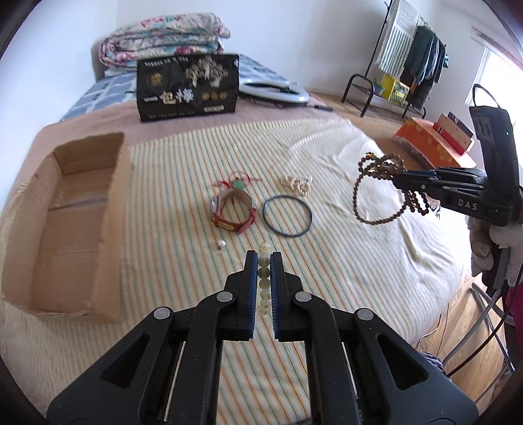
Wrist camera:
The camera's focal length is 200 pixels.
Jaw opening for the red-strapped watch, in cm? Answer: 5.6 centimetres.
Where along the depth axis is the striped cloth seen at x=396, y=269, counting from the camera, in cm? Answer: 24.7 centimetres.
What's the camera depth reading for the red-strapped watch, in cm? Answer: 24.9 centimetres.
